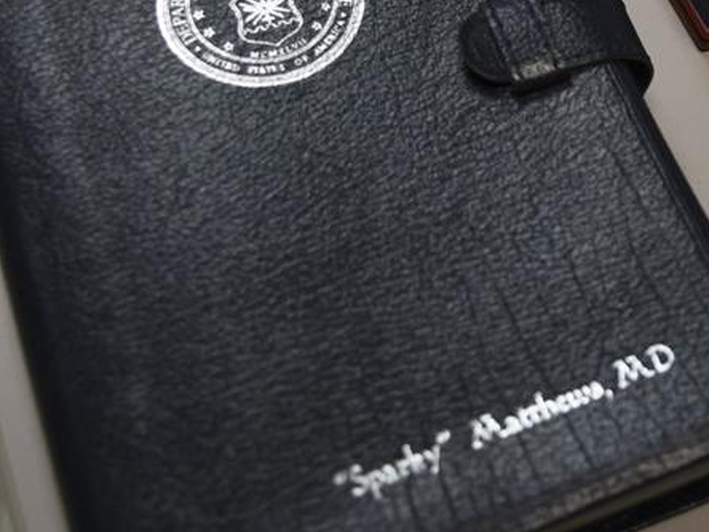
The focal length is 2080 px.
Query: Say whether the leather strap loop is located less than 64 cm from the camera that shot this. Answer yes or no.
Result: Yes.
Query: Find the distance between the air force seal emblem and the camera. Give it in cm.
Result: 49.5
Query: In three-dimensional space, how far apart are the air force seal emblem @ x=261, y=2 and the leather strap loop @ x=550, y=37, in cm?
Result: 6.9
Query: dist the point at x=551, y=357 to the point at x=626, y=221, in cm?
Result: 3.8
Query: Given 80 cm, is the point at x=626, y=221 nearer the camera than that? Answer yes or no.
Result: Yes.
